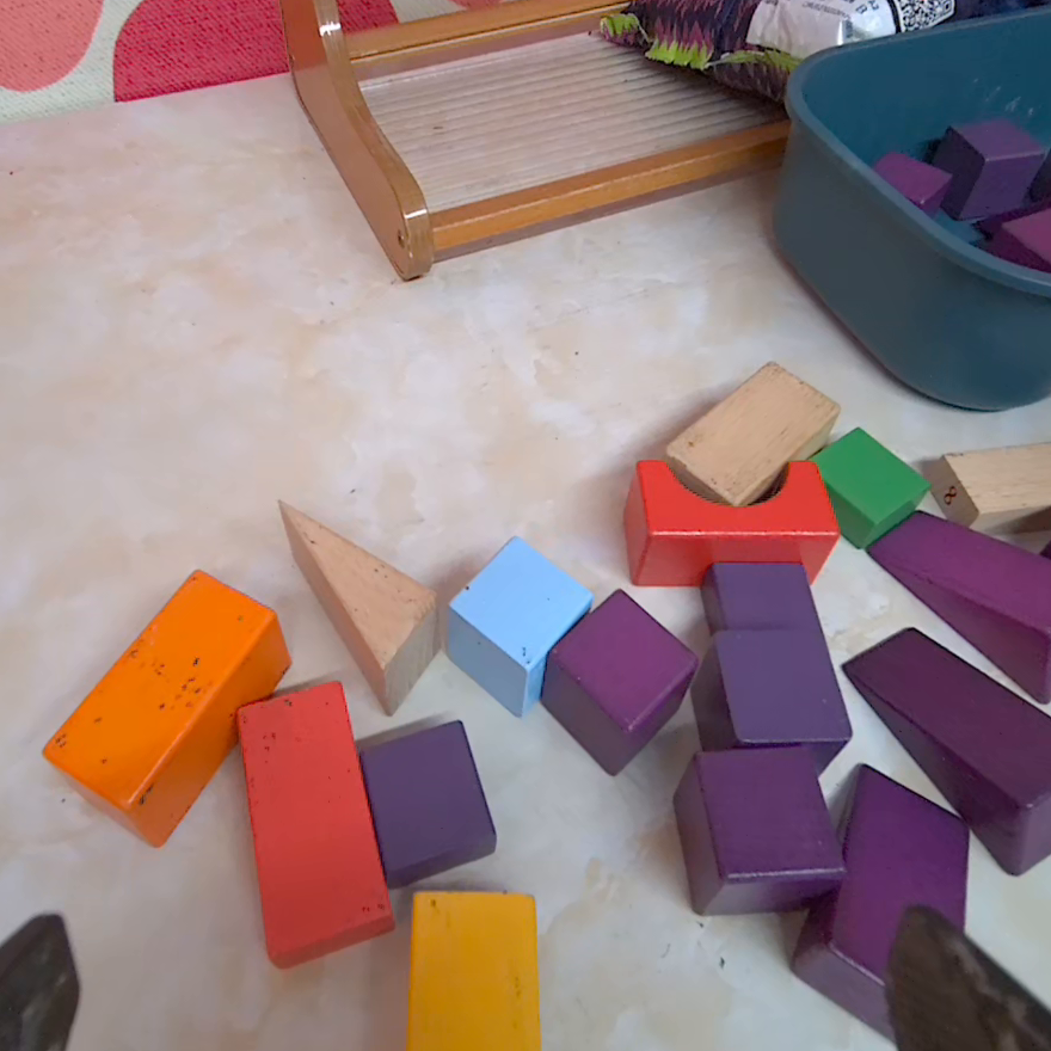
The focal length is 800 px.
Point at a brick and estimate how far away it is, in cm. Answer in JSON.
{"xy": [624, 669], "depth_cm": 21.1}
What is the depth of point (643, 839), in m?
0.213
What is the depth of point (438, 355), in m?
0.327
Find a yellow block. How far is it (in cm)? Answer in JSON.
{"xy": [473, 1002], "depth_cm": 17.6}
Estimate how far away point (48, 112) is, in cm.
47.5
